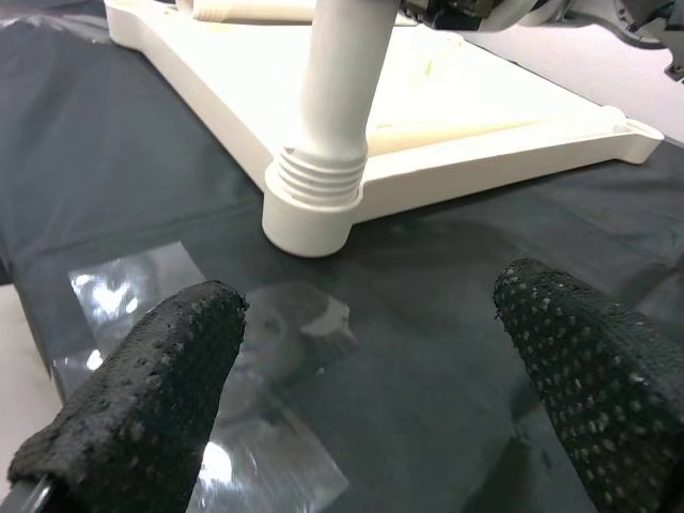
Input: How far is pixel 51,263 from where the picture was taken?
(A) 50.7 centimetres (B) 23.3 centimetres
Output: B
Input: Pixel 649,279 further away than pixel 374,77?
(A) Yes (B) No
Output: A
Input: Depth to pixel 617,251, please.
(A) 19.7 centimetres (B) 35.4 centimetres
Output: B
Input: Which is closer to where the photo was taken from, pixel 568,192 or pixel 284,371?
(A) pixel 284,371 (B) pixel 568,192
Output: A
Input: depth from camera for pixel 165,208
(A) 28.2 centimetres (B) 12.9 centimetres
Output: A
